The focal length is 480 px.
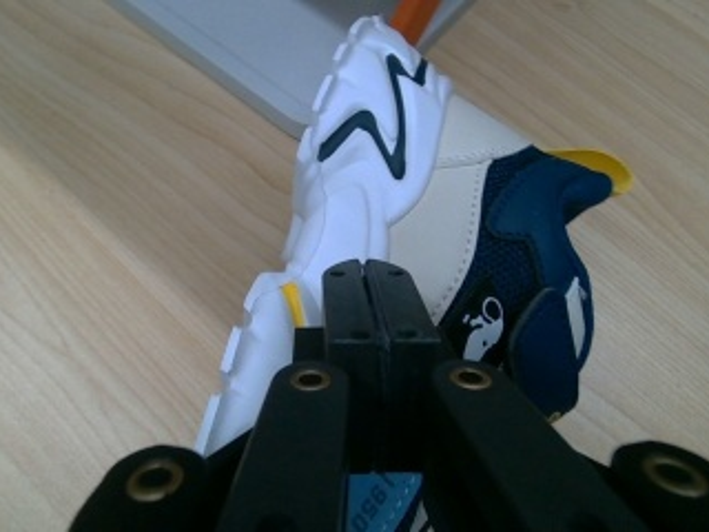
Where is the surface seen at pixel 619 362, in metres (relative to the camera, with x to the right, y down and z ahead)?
(0.111, 0.041, 0.210)

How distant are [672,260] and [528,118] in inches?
3.69

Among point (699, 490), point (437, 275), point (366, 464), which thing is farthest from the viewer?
point (437, 275)

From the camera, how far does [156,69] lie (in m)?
0.22

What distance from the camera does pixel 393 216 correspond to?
13.7 cm

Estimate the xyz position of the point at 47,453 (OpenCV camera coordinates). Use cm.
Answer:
(-11.1, 6.8, 16.5)

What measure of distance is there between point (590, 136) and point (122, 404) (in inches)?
9.68

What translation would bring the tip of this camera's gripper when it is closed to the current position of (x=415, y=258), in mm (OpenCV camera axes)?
(15, -11, 21)

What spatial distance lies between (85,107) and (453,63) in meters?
0.18

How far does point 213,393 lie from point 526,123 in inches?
7.62

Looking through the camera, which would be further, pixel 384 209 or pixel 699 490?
pixel 384 209

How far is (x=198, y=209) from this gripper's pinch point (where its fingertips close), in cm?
12.0

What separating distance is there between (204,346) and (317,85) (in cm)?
12.7

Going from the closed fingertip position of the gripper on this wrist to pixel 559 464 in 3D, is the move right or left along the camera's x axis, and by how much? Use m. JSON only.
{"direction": "right", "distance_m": 0.022}

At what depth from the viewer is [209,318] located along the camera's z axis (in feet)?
0.62

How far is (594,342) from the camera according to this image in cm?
21.1

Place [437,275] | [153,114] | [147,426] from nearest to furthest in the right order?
1. [437,275]
2. [147,426]
3. [153,114]

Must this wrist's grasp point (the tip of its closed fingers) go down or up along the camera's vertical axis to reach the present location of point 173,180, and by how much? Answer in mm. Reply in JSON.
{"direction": "up", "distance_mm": 46}

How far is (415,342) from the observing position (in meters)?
0.08

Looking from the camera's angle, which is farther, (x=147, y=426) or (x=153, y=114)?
(x=153, y=114)

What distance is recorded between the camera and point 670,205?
0.787 ft

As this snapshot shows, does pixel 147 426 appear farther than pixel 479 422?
Yes

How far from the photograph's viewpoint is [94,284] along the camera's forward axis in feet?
0.61

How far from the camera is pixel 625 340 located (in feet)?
0.70

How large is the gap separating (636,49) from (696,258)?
0.12 m

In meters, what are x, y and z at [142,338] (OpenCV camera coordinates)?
(-0.084, 0.028, 0.184)

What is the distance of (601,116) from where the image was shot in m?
0.25
